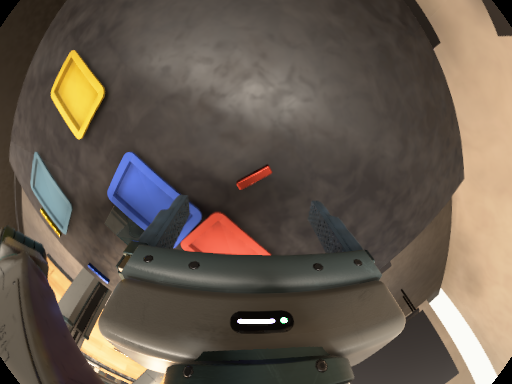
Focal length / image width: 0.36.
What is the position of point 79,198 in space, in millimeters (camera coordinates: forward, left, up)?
(249, 357, -13)

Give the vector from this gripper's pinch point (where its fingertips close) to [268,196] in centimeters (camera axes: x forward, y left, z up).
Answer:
(10.3, -2.3, 0.8)

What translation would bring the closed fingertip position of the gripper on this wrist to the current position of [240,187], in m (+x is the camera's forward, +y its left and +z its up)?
(0.082, 0.016, 0.020)

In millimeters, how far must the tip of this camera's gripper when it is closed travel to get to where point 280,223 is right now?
135

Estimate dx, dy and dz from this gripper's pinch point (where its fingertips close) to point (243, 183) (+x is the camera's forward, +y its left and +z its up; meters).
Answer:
(0.080, 0.011, 0.026)

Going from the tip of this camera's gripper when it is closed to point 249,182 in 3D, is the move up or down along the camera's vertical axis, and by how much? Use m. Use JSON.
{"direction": "up", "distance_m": 0.027}

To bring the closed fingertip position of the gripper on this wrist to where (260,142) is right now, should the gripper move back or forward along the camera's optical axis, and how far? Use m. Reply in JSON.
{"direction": "forward", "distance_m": 0.072}

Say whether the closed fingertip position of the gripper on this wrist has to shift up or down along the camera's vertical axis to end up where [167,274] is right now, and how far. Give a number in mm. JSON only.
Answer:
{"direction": "down", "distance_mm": 17}

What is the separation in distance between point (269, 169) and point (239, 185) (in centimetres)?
4.5

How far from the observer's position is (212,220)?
0.26 m

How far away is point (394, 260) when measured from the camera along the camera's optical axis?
1516 millimetres

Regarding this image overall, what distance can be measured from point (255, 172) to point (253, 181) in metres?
0.01

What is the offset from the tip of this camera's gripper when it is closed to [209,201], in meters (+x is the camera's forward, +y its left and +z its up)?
(0.101, 0.063, 0.000)

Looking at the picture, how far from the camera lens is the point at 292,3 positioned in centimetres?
15.3

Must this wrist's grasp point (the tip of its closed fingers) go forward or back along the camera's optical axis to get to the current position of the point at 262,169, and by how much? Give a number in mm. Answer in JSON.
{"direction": "forward", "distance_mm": 75}

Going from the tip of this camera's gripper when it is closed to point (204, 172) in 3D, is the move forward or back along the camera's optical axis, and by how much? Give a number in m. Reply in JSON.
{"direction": "forward", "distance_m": 0.084}

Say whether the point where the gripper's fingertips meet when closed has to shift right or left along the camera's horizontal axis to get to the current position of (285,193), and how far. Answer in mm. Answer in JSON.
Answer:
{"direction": "right", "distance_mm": 48}

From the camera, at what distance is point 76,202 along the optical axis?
0.25 m

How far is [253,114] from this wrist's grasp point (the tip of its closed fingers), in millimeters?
127
